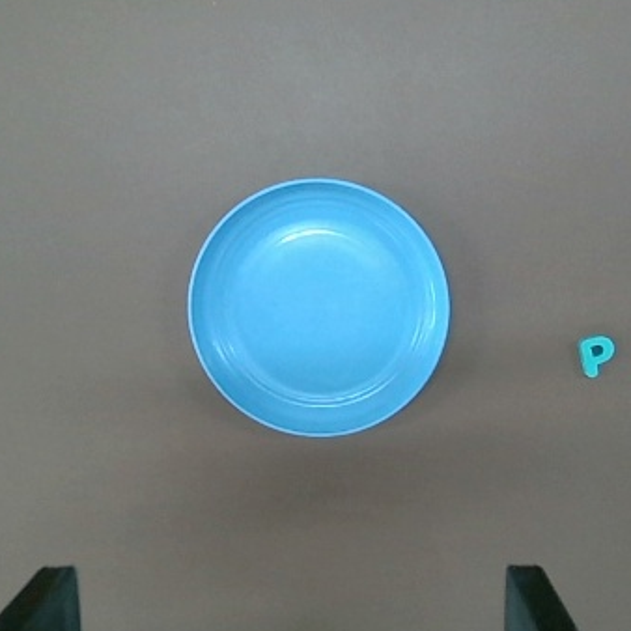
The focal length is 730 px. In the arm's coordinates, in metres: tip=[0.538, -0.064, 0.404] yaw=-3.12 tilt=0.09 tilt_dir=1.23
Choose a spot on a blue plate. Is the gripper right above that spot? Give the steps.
Blue plate: at (320, 295)
Where the gripper would land: (343, 299)
Offset right in the picture: about -0.019 m
Offset up in the picture: about 0.002 m
Picture right, in the arm's axes = (cos(yaw), sin(yaw)) = (cos(-3.12), sin(-3.12)) = (-1.000, -0.022)
Picture up, in the arm's axes = (-sin(yaw), cos(yaw)) = (0.022, -1.000)
Move = offset right * picture right + offset up * picture up = -0.019 * (-1.000, -0.022) + 0.002 * (0.022, -1.000) = (0.019, -0.002) m
Target = tip + move = (0.538, -0.064) + (0.019, -0.002) = (0.557, -0.066) m
Length of the move = sqrt(0.019^2 + (-0.002)^2) = 0.019 m
Lined up (within 0.02 m)? 0.019 < 0.02, so yes
